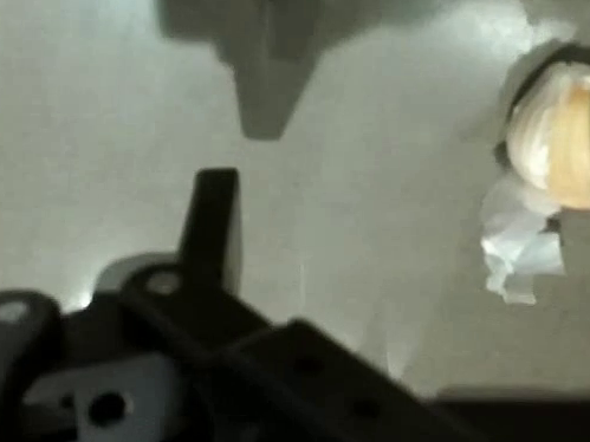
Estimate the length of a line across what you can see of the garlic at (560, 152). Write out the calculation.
Physical size ≈ 2.9 cm
Opposite edges: (552, 63), (565, 207)
Apparent size = √((565 − 552)² + (207 − 63)²) = 145 px
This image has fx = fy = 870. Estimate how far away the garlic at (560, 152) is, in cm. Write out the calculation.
Distance = focal length × physical size / apparent size = 870 × 2.9 / 145 = 17.4 cm
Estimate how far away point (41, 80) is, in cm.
17.5
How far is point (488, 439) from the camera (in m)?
0.087
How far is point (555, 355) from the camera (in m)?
0.215
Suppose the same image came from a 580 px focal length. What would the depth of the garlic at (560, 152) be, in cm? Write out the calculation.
Distance = focal length × physical size / apparent size = 580 × 2.9 / 145 = 11.6 cm
